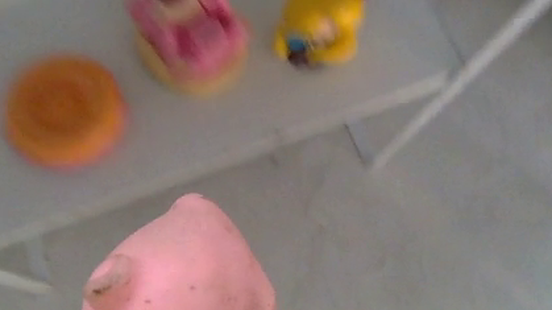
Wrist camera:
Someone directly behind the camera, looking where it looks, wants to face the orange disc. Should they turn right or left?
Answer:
left
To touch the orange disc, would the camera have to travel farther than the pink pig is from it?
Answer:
yes
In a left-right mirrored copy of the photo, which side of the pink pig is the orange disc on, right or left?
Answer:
right
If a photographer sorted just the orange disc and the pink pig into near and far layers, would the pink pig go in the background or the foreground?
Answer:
the foreground
